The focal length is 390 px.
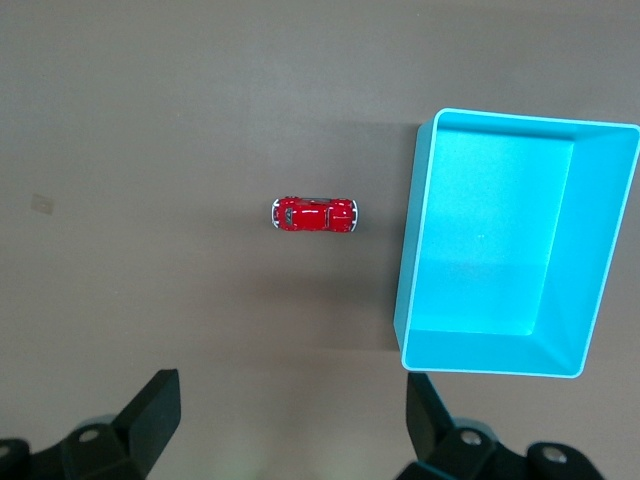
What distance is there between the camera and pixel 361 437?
0.62m

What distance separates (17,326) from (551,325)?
756mm

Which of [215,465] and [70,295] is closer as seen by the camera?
[70,295]

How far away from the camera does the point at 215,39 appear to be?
0.48m

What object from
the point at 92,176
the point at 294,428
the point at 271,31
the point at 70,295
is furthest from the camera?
the point at 294,428

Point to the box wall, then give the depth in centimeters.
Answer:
[415, 249], 45.3 centimeters

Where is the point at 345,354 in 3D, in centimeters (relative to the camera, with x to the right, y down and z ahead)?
(3.5, 17.1, 58.7)

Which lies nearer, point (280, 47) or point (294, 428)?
point (280, 47)

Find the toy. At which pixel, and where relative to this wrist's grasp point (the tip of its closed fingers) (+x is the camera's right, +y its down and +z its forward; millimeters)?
(313, 213), offset (-1, -95, 330)

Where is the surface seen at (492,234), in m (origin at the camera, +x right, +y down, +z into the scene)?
(0.236, -0.010, 0.537)

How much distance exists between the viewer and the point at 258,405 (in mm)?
605

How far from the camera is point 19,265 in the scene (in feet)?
1.79

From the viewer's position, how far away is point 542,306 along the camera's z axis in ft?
1.77

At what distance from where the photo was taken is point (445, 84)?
0.50 m

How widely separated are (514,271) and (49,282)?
667mm

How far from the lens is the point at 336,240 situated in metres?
0.55

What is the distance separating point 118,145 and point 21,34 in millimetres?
169

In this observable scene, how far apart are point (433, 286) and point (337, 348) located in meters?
0.17

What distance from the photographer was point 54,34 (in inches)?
18.91
